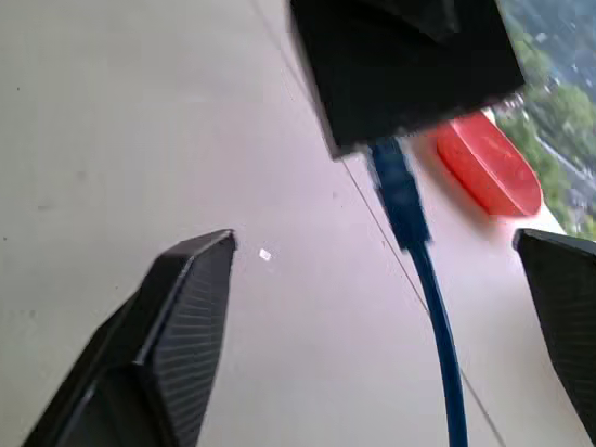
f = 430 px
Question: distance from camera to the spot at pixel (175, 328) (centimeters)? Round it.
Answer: ~7 cm

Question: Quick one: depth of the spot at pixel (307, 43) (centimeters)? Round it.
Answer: ~11 cm

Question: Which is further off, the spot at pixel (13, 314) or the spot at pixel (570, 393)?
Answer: the spot at pixel (13, 314)

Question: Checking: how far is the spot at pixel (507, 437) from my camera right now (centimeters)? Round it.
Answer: ~29 cm

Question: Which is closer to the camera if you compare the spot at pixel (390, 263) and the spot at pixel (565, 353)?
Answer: the spot at pixel (565, 353)

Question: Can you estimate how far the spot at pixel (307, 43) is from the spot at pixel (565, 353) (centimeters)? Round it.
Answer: ~9 cm

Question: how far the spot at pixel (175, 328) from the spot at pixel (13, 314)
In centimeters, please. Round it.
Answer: ~15 cm

